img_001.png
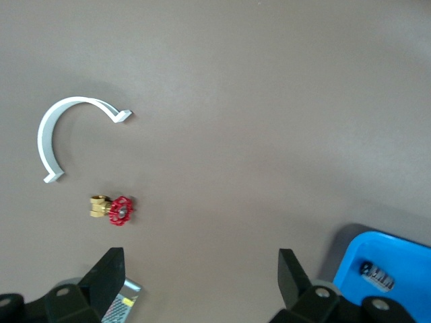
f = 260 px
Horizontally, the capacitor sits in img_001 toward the right.
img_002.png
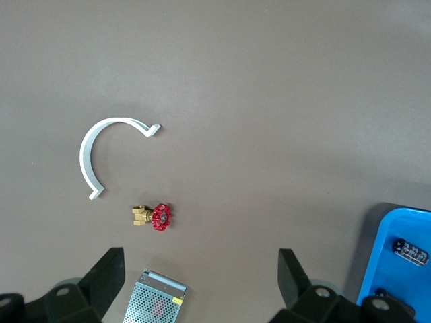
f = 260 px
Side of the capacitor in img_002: right.
